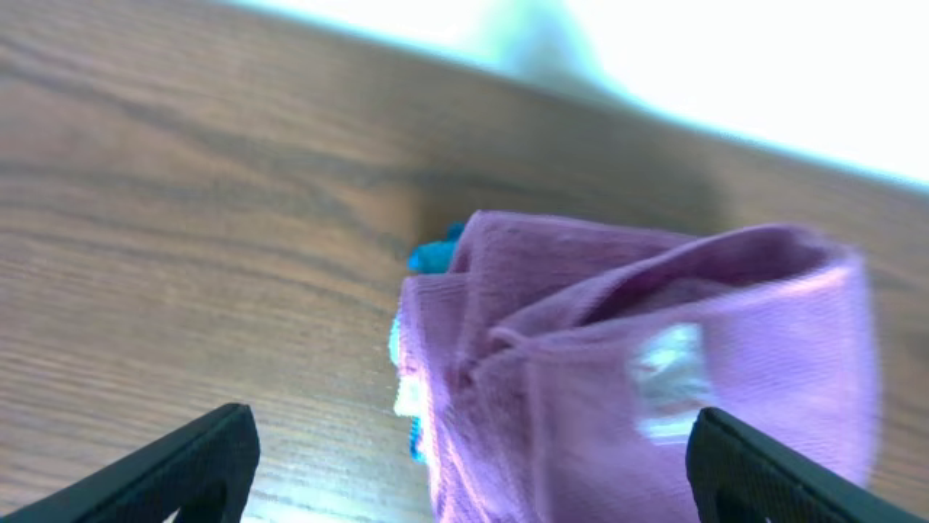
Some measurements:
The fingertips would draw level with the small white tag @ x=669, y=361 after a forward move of 45 millimetres.
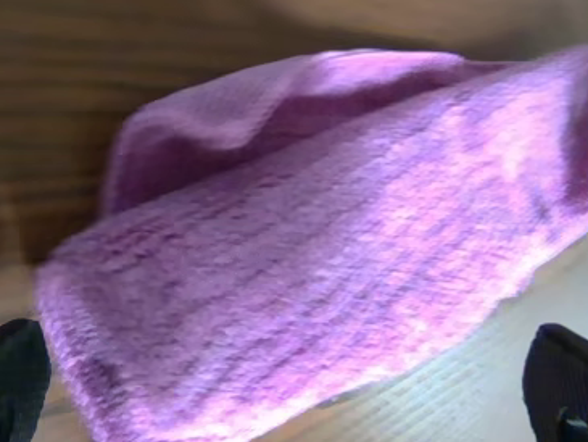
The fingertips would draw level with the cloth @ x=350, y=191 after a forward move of 53 millimetres.
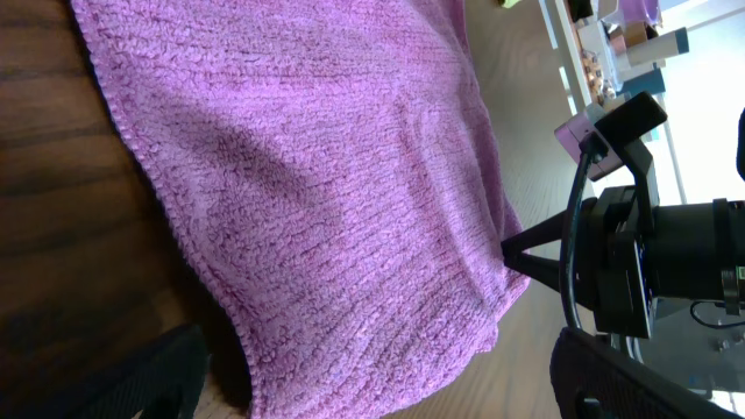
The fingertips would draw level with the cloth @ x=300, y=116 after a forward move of 88 millimetres.
